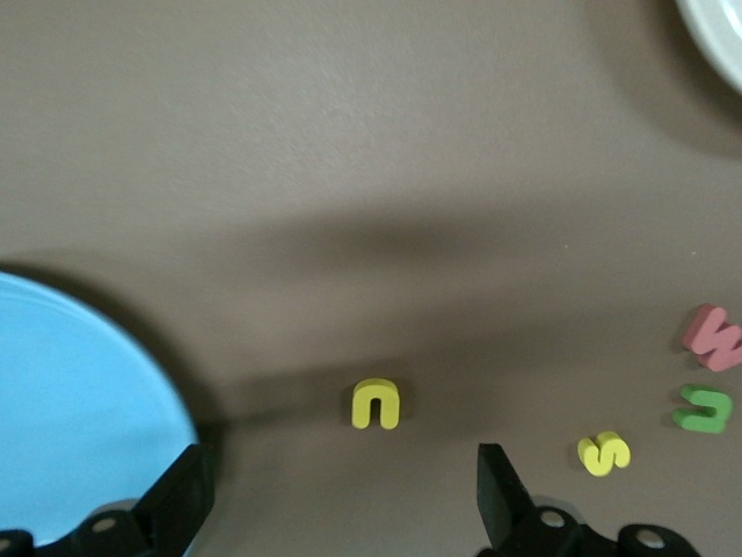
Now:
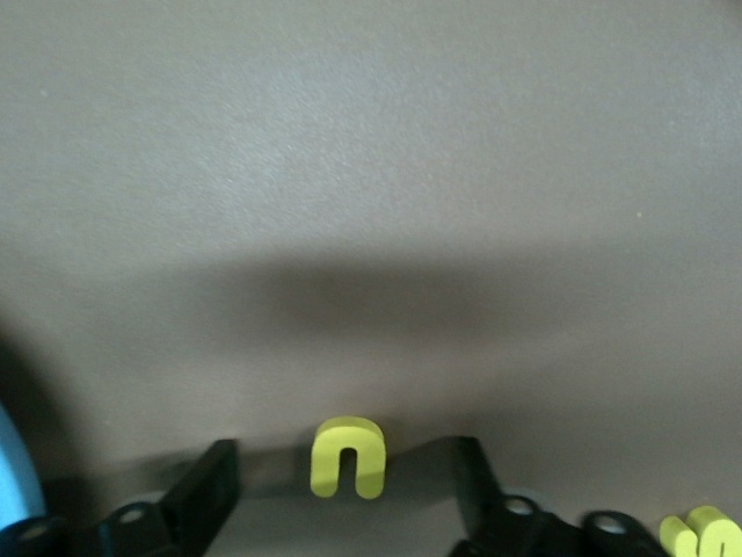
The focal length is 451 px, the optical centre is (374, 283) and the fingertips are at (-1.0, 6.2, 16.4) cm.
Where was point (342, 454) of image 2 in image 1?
[372, 402]
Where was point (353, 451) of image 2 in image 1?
[379, 400]
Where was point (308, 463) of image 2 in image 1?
[350, 406]
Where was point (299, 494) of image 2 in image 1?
[344, 427]
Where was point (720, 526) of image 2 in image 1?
[614, 443]
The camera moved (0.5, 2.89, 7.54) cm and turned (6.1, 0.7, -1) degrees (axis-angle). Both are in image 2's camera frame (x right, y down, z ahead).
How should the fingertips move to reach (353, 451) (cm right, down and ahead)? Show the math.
In image 1: (379, 400)
Lens distortion: small
Without the rotation = (379, 400) rotated by (-6.1, -0.7, 1) degrees = (371, 453)
Disparity in x = 371 − 353 = 18 px
Pixels from centre = 371 − 374 = -3 px
Depth = (focal length × move right − pixels from centre × move ahead) ÷ disparity = (451 × 0.5 − (-3) × 7.54) ÷ 18 = (225.5 − (-22.62)) ÷ 18 = 248.12 ÷ 18 = 13.8 cm
Right of the camera = (x − centre x) × depth ÷ focal length = (353 − 374) × 13.8 ÷ 451 = -0.6 cm
Down from the camera = (y − centre y) × depth ÷ focal length = (451 − 283) × 13.8 ÷ 451 = 5.1 cm
From the fingertips = (right, down, depth) − fingertips = (-0.6, 5.1, 13.8) − (-1.0, 6.2, 16.4) = (0.4, -1.1, -2.6) cm
Between the fingers? maybe
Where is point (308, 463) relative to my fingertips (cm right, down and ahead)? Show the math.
In image 1: (350, 406)
Lens distortion: small
Without the rotation = (350, 406) rotated by (-6.1, -0.7, 1) degrees = (341, 459)
Disparity in x = 341 − 308 = 33 px
Pixels from centre = 341 − 374 = -33 px
Depth = (focal length × move right − pixels from centre × move ahead) ÷ disparity = (451 × 0.5 − (-33) × 7.54) ÷ 33 = (225.5 − (-248.82)) ÷ 33 = 474.32 ÷ 33 = 14.4 cm
Right of the camera = (x − centre x) × depth ÷ focal length = (308 − 374) × 14.4 ÷ 451 = -2.1 cm
Down from the camera = (y − centre y) × depth ÷ focal length = (463 − 283) × 14.4 ÷ 451 = 5.7 cm
From the fingertips = (right, down, depth) − fingertips = (-2.1, 5.7, 14.4) − (-1.0, 6.2, 16.4) = (-1.1, -0.5, -2.0) cm
Between the fingers? yes
